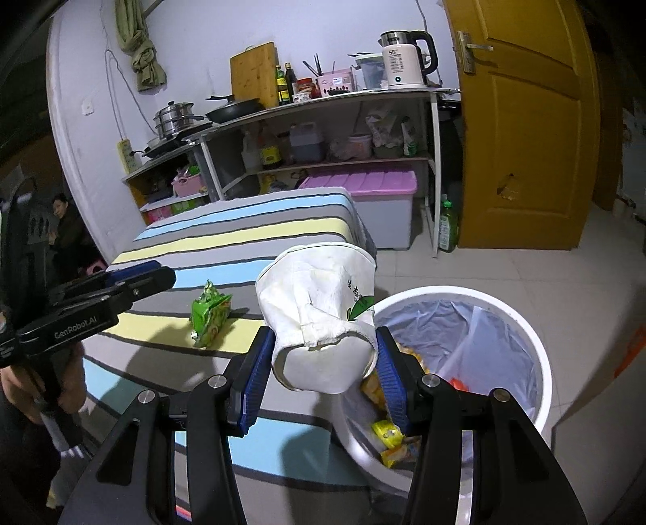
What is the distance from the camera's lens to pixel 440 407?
0.203 ft

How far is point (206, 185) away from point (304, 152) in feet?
1.723

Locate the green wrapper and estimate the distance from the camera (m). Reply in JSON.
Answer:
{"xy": [210, 313], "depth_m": 0.225}

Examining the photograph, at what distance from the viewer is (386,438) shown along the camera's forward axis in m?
0.273

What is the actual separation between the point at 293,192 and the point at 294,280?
16.91 inches

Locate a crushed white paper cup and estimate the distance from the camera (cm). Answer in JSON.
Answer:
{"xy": [319, 307], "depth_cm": 11.7}

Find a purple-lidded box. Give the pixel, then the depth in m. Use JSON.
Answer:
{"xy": [363, 181], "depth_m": 1.047}

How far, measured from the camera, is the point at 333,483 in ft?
0.482

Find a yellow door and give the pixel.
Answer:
[525,121]

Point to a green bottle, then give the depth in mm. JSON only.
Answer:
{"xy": [446, 226], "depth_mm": 985}

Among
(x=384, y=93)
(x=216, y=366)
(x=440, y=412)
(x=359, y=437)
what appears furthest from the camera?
(x=384, y=93)

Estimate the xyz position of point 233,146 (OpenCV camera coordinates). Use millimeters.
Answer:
(-490, -701, 1208)

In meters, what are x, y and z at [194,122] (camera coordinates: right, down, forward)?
(-0.754, -0.890, 1.144)

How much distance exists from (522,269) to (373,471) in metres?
1.154

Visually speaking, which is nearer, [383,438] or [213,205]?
[383,438]

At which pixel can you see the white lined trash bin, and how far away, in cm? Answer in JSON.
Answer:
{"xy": [525, 323], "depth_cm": 21.3}

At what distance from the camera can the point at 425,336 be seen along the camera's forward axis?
0.330m

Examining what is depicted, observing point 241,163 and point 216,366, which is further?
point 241,163

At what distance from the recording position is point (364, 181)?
41.21 inches

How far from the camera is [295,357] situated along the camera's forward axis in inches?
4.15

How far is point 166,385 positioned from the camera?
0.197 m

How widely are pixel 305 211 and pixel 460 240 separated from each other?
908 mm

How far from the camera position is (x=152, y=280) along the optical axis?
0.519 ft
